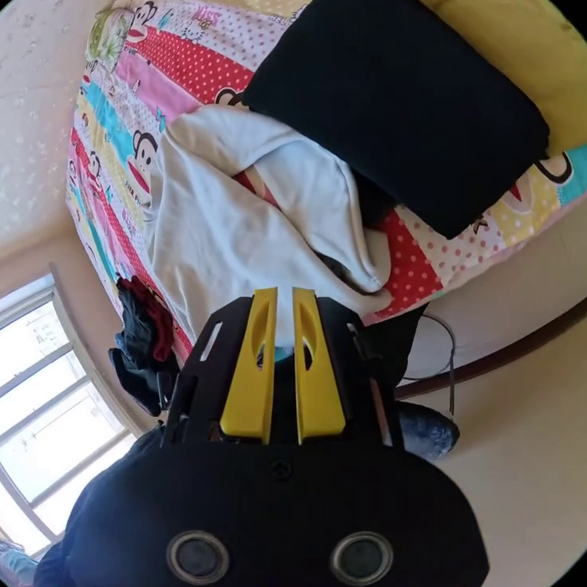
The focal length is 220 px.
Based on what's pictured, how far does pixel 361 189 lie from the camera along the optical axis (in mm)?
231

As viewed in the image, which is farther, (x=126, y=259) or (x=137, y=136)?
(x=126, y=259)

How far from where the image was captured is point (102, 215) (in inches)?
27.13

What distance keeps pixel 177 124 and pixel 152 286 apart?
50.6cm

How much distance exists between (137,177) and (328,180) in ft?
1.81

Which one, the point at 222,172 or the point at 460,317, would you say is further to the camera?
the point at 460,317

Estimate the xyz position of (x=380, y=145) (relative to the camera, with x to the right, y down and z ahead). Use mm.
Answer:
(82, -136, 173)

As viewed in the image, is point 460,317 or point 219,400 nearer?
point 219,400

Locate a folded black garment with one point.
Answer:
(400,90)

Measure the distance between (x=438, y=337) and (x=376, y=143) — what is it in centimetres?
87.3

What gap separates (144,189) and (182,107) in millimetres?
252

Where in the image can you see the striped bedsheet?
[160,57]

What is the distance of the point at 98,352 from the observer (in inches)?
45.23

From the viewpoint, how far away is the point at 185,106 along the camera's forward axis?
31.8 cm

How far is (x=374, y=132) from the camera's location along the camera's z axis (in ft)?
0.56

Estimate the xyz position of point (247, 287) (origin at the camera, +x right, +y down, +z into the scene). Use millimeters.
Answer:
(-83, -12, 399)

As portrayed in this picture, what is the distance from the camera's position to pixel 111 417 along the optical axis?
1.13 metres

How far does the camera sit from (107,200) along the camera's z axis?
617 millimetres

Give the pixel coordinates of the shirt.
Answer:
(232,224)

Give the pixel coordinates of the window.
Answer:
(24,401)

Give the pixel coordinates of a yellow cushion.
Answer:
(513, 25)

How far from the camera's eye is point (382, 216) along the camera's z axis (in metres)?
0.24
